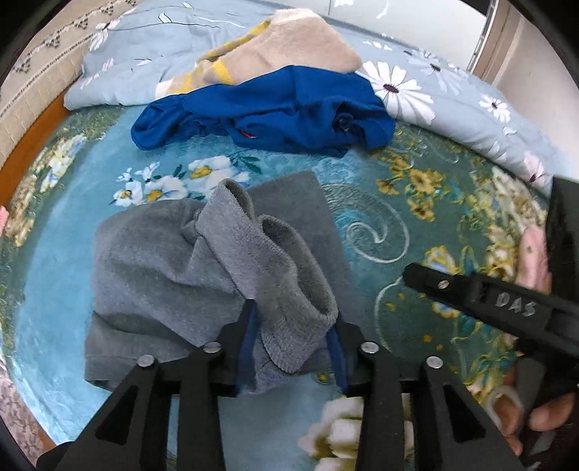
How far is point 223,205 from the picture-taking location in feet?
0.403

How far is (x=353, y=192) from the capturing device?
0.866 feet

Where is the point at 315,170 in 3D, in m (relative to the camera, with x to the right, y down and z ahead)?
(0.035, -0.103, 0.278)

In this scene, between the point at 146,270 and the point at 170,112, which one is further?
the point at 170,112

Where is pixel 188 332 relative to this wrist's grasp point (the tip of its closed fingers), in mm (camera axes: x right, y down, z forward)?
(-68, 22, 2)

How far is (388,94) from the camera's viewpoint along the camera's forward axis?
1.006 ft

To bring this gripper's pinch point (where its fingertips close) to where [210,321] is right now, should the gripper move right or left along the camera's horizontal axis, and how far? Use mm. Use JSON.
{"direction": "left", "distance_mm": 51}

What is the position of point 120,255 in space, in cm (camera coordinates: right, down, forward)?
(-12.9, 0.5, 13.4)

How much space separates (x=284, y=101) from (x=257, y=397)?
366mm

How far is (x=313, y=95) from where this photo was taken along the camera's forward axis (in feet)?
0.847

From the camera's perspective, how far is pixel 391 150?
0.301m

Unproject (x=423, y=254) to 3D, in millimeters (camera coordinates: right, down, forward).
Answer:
(161, 6, 231)

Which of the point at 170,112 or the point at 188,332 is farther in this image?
the point at 170,112

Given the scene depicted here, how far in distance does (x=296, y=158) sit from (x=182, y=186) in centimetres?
16.2

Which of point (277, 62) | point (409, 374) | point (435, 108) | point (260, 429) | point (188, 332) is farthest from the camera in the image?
point (435, 108)

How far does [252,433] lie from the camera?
6.01 inches

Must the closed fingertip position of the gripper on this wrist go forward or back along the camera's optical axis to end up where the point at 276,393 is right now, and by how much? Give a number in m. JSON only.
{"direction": "forward", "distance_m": 0.041}

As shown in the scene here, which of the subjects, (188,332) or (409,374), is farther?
(188,332)

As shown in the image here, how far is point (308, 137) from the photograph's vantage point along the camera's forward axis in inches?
10.57

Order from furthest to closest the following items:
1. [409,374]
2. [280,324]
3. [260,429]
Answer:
[260,429]
[280,324]
[409,374]

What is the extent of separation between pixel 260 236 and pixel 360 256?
14.9 centimetres

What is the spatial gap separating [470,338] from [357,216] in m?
0.213

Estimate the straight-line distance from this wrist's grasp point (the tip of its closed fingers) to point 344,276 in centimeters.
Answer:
8.7

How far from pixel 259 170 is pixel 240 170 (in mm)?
27

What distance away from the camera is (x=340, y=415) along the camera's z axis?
161mm

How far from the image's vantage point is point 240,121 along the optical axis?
26.4 centimetres

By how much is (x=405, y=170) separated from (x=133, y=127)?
43.2 centimetres
